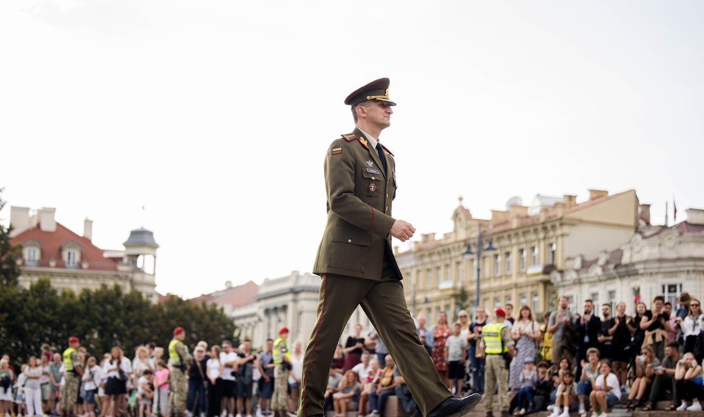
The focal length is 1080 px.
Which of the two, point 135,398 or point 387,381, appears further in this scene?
point 135,398

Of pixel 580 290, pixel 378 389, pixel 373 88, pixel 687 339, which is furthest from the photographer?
pixel 580 290

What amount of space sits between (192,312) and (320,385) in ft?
228

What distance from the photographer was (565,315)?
62.2ft

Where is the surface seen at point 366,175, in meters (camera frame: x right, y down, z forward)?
(0.10, -0.24, 7.77)

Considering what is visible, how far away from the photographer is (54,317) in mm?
66188

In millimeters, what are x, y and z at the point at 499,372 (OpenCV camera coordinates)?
(2485, 2756, 18250)

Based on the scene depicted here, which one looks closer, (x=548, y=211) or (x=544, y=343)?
(x=544, y=343)

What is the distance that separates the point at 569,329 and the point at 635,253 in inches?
1847

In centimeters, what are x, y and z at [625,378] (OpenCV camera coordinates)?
(472, 294, 1870)

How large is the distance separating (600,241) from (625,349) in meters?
56.6

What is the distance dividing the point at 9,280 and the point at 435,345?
45483mm

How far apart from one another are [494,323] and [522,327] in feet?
1.99

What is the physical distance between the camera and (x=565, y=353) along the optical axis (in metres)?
18.8

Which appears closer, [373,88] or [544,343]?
[373,88]

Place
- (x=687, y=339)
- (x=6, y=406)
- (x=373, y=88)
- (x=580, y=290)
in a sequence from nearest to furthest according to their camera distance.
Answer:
(x=373, y=88), (x=687, y=339), (x=6, y=406), (x=580, y=290)

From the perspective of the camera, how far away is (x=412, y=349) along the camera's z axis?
761cm

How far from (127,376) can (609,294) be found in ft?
154

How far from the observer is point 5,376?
2728cm

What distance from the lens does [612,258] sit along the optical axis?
67.9 meters

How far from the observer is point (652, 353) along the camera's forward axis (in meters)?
17.0

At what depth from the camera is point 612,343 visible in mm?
18281

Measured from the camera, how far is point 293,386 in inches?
893
